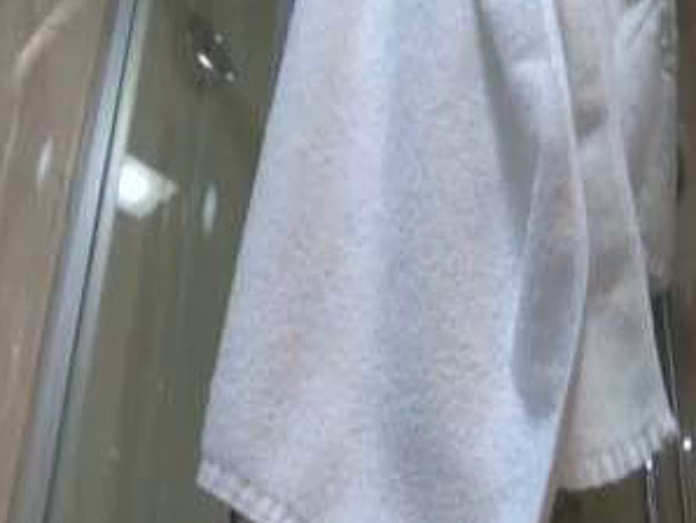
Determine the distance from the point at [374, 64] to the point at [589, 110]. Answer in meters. Somewhere around 0.162 m.
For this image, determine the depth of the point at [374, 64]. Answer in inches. I'd say 23.0 in.
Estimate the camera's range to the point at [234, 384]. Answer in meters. 0.471 m from the camera.
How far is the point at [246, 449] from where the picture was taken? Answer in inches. Estimated at 17.8 in.
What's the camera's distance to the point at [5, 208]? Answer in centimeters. Roughly 94.0 cm from the viewpoint.
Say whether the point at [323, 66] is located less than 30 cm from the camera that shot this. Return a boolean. false
